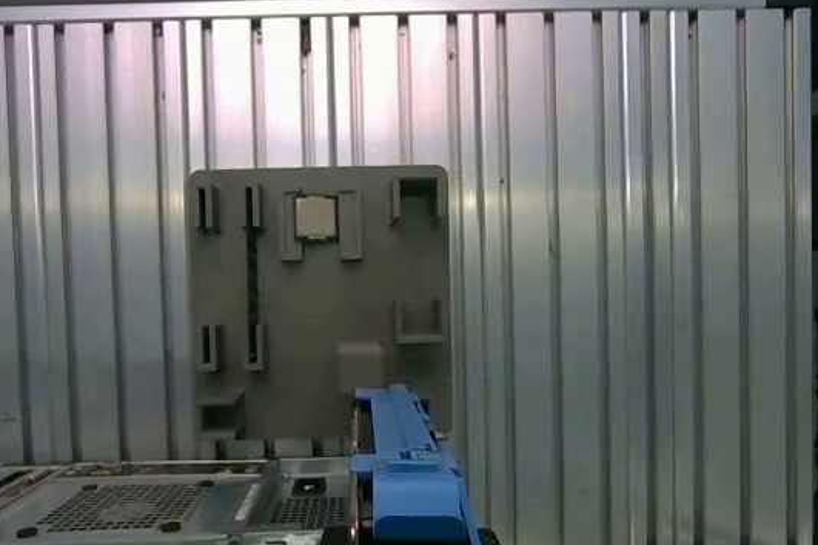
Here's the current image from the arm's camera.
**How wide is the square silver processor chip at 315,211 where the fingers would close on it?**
That'd be about 3.3 cm.

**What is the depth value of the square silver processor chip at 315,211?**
It's about 48.0 cm away.

